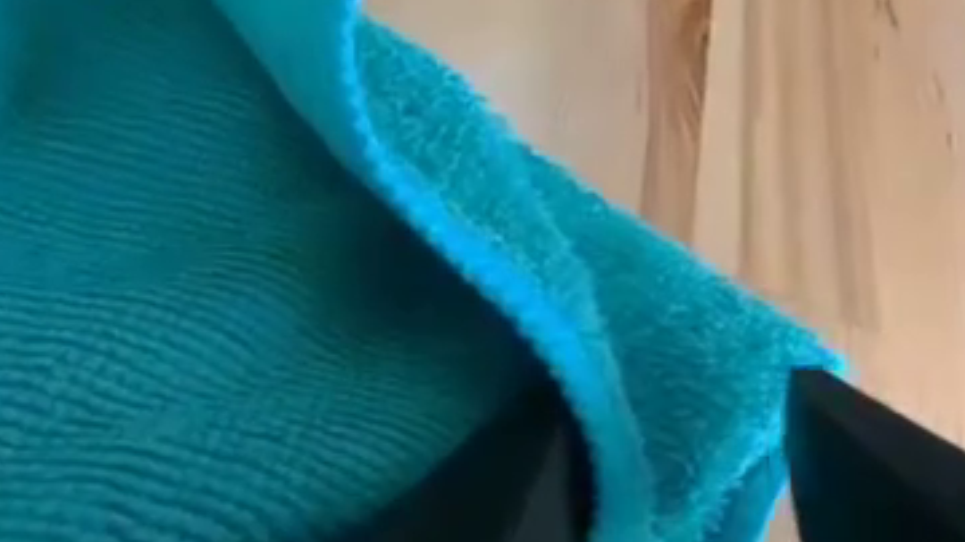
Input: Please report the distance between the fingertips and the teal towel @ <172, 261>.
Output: Looks like 6.6 cm.
